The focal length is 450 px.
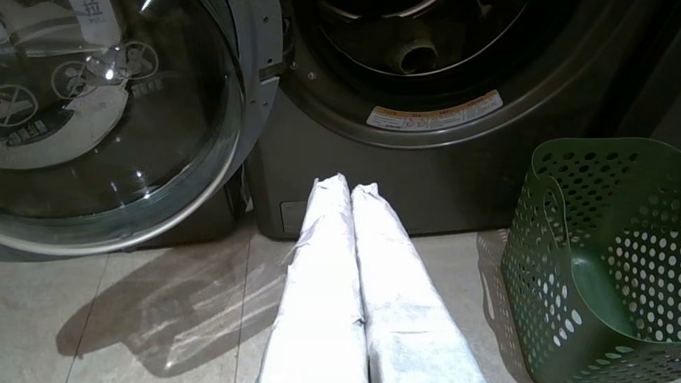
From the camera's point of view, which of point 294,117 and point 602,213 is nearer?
point 294,117

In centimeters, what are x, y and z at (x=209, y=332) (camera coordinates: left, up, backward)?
(27.4, -29.5, -90.3)

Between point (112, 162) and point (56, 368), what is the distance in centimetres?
54.5

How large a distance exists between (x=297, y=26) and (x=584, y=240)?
77.0 cm

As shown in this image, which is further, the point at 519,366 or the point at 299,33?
the point at 519,366

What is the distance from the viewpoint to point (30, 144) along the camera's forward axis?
504 mm

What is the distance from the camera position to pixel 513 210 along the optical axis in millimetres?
1053

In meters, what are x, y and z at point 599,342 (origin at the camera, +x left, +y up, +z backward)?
(-0.350, -0.206, -0.621)

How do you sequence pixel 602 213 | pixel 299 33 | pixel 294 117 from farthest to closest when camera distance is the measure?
pixel 602 213, pixel 294 117, pixel 299 33

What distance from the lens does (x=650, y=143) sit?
847 millimetres

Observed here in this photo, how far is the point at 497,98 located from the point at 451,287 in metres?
0.408

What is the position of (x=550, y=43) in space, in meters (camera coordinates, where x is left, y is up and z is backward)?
(-0.344, 0.243, -0.779)

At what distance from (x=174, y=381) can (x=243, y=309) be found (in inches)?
7.78

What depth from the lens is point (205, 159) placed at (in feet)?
2.072

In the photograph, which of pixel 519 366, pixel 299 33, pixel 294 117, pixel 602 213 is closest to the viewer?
pixel 299 33

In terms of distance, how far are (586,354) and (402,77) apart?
1.822 ft

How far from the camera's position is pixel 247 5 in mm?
567

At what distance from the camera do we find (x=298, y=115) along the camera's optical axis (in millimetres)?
788

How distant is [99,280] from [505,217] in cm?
95.2

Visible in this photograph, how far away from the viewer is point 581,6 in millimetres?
740

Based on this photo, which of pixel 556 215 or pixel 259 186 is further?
pixel 259 186

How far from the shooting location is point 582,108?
0.865 meters

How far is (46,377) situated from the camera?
0.825 m
